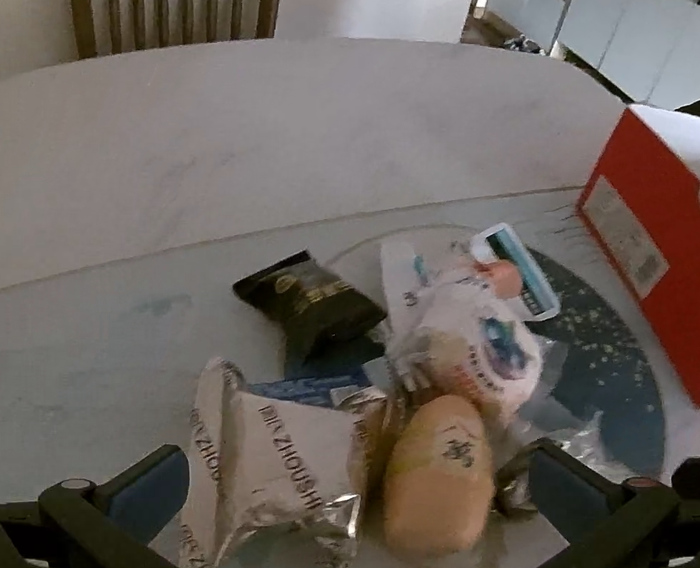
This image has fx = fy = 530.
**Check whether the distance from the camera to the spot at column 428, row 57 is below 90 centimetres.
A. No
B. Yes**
B. Yes

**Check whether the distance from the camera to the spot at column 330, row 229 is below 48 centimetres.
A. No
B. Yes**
B. Yes

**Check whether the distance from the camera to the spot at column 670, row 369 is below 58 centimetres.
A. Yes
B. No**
A. Yes

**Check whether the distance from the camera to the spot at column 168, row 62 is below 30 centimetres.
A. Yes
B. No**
B. No

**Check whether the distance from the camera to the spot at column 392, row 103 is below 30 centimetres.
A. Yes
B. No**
B. No

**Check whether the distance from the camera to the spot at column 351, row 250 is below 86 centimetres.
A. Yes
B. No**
A. Yes

